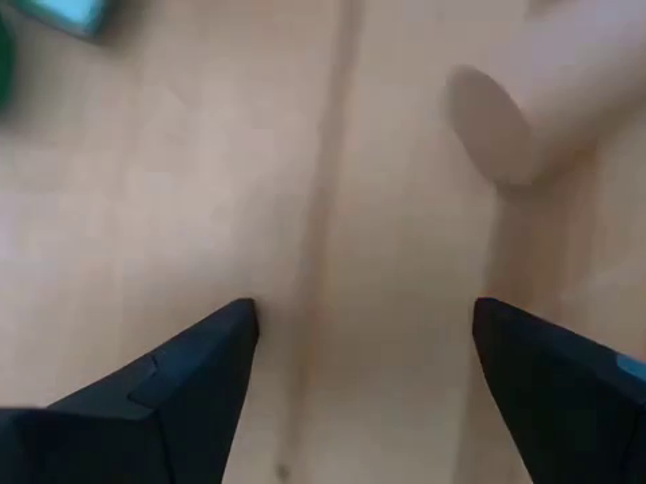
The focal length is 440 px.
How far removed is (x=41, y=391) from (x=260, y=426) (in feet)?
0.179

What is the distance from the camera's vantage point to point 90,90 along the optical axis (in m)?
0.104

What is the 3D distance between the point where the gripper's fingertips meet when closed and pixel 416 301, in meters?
0.015

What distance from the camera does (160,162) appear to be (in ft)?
0.346

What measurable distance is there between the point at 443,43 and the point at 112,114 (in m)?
0.083

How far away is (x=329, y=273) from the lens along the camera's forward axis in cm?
10.9

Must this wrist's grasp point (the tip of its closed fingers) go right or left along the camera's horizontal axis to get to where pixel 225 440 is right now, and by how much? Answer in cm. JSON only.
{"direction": "left", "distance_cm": 2.9}

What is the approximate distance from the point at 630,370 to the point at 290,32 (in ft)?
0.323

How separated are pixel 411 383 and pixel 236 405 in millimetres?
44

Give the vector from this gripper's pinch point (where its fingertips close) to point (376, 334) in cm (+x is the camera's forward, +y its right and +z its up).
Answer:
(0.0, 0.4, -0.3)

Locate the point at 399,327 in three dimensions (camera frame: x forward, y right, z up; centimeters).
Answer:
(11.0, 1.9, -2.2)

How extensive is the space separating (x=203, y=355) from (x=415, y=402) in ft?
0.199

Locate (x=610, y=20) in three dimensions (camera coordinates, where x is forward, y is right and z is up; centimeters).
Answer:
(8.4, 5.5, 4.3)

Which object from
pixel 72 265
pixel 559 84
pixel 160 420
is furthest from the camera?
pixel 72 265

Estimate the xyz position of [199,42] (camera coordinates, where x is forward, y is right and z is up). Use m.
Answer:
(0.105, -0.030, 0.048)

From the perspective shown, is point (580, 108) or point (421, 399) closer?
point (580, 108)

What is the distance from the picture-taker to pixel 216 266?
107 mm

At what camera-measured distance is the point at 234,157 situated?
0.349 ft

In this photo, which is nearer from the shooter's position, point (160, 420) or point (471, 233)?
point (160, 420)

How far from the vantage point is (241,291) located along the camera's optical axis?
0.108 m

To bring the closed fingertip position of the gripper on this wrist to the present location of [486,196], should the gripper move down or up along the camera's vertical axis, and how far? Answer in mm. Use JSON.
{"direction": "up", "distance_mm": 32}

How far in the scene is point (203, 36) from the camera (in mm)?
105

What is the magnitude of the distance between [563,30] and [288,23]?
0.060 meters

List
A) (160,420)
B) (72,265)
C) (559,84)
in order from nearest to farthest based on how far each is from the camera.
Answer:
1. (160,420)
2. (559,84)
3. (72,265)

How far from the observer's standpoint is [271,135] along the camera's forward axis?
0.107 m

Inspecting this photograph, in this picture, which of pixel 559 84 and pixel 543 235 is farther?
pixel 543 235

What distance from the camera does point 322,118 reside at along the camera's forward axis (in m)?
0.107
